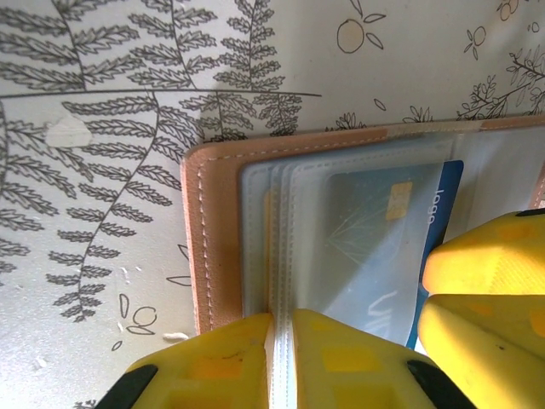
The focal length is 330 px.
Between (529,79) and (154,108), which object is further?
(529,79)

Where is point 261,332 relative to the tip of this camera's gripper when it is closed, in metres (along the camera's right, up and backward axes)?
(-0.005, 0.005, 0.017)

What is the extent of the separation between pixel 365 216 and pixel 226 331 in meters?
0.051

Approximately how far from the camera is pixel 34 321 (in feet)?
0.234

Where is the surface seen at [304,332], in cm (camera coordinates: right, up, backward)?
(0.7, -2.9, -7.6)

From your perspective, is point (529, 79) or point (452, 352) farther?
point (529, 79)

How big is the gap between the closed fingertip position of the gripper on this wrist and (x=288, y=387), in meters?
0.028

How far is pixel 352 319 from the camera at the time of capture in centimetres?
11.2

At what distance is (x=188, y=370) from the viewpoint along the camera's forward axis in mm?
63

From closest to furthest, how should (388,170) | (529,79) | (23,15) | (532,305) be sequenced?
1. (23,15)
2. (532,305)
3. (388,170)
4. (529,79)

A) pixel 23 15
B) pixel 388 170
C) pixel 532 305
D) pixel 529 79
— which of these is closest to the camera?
pixel 23 15

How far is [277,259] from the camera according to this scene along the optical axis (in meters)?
0.089

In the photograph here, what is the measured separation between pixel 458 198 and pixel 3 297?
0.137 metres

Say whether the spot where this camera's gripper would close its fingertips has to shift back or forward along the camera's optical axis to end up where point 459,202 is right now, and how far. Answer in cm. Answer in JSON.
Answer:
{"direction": "forward", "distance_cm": 3.0}

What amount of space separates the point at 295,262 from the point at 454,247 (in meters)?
0.057

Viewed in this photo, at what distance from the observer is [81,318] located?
0.076 metres

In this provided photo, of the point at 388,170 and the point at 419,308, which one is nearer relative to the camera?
the point at 388,170

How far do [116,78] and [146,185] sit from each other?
2.2 centimetres

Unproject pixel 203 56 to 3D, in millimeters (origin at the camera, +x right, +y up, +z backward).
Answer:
(-15, 31, -69)

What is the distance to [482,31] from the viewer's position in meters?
0.105

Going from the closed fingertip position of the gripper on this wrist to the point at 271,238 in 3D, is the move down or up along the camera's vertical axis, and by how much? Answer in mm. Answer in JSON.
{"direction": "up", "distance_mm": 26}

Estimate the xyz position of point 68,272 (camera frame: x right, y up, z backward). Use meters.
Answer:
(-0.045, -0.015, -0.071)

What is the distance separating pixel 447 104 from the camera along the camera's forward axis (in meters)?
0.109

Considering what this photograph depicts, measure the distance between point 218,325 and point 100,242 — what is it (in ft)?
0.127

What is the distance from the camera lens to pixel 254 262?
8.7cm

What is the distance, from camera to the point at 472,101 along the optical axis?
115 mm

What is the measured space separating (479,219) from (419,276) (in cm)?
4.1
